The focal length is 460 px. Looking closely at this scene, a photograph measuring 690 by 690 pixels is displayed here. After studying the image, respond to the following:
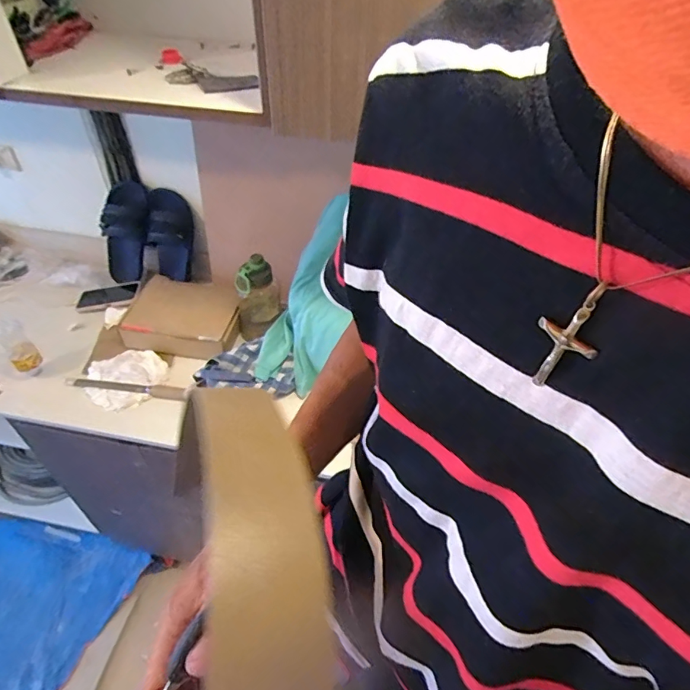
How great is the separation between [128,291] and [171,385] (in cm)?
43.5

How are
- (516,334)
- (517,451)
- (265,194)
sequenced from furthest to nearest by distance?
(265,194)
(517,451)
(516,334)

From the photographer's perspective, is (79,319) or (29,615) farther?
(29,615)

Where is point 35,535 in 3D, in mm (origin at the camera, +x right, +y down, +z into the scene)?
(-1178, 725, 1764)

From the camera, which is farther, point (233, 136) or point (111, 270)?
point (111, 270)

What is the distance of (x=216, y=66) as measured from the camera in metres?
0.874

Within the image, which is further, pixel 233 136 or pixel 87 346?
pixel 87 346

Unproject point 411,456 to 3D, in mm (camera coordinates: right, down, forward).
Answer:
(59, 98, 409)

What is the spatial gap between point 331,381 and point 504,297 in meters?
0.252

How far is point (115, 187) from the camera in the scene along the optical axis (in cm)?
123.1

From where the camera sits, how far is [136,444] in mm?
1052

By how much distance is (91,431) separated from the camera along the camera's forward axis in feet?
3.366

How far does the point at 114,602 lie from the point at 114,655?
15.9cm

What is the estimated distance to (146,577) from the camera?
5.375 feet

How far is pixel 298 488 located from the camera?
0.611 ft

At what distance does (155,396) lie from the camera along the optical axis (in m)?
1.079

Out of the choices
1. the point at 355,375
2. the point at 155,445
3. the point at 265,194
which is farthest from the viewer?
the point at 265,194

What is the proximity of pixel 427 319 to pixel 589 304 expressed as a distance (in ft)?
0.236

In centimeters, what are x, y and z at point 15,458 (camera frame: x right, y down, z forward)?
(-116.5, 40.2, 164.2)

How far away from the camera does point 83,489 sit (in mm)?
1387

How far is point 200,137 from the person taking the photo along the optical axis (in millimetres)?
1025

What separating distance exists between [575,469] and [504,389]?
0.224 feet

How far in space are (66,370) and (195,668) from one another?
1098 mm
